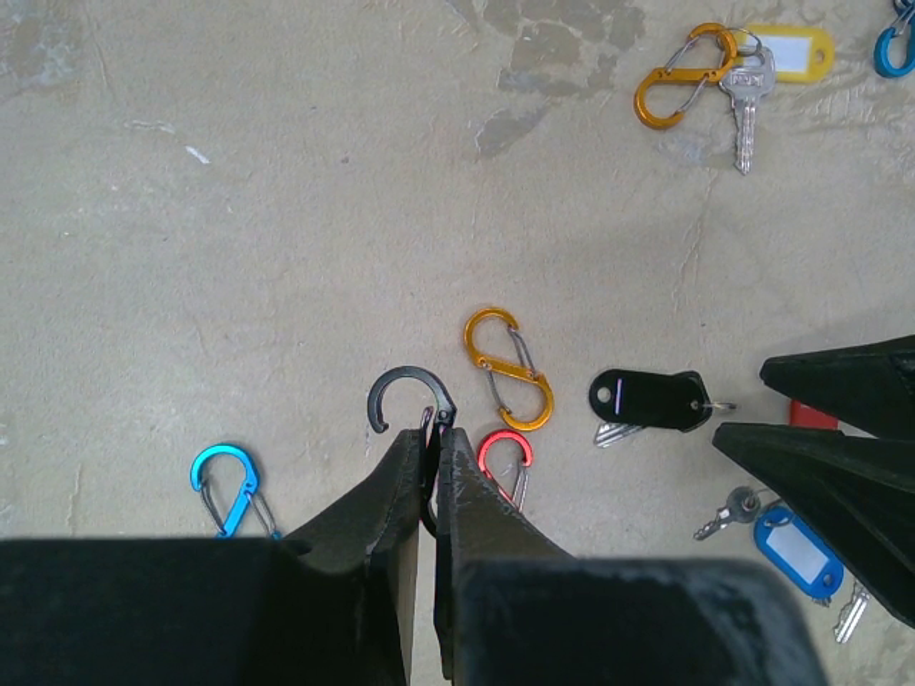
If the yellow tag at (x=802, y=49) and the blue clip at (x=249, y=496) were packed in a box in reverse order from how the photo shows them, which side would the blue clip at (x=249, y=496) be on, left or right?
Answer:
right
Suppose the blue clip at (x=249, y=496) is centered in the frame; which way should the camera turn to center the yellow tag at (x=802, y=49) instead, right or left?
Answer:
right
